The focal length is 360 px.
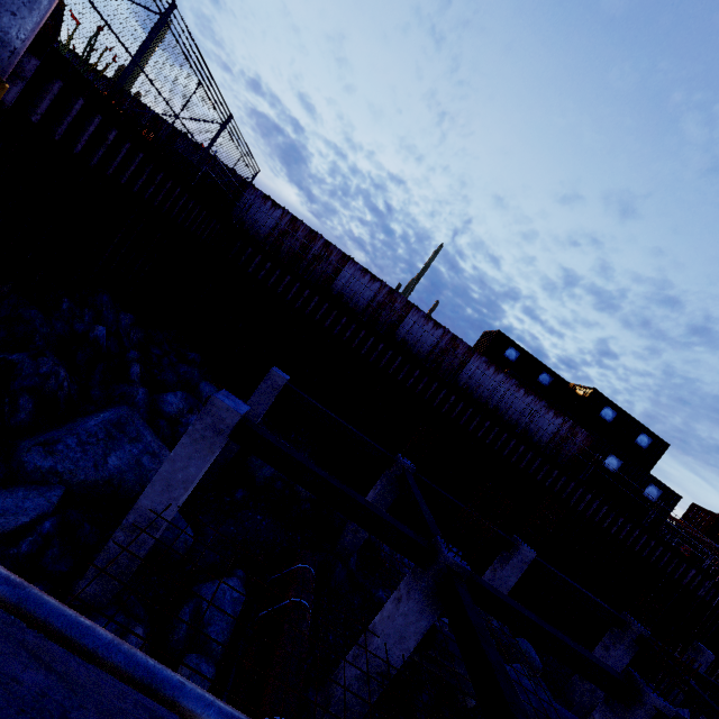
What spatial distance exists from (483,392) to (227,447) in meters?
13.1

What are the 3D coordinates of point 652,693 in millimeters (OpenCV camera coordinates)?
(5638, 6439, 6926)

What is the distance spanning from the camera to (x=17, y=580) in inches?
34.9

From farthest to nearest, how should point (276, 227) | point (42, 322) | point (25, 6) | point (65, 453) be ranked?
point (276, 227) → point (42, 322) → point (65, 453) → point (25, 6)

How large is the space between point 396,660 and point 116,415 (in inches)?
334

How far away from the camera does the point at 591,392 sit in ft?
70.9

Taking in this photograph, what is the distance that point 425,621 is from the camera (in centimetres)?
657

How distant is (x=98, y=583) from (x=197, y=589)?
238 cm

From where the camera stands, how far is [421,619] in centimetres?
657

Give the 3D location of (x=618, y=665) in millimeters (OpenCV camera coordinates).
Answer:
(8852, 10465, 12289)

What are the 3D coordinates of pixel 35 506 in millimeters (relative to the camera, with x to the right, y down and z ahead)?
(-5934, 2684, 6582)

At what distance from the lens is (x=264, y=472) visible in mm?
11898

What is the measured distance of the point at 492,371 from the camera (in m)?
18.7

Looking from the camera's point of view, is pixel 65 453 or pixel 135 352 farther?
pixel 135 352

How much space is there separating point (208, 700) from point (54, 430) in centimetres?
956

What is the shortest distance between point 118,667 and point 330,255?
1812 cm

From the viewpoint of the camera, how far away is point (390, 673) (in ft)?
19.6

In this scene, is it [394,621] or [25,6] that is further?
[394,621]

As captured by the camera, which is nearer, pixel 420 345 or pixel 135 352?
pixel 135 352

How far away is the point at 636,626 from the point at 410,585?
1112cm

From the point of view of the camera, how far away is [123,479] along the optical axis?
8.77 meters

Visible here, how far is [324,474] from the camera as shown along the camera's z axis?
6.57 m

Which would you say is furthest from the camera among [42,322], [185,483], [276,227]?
[276,227]
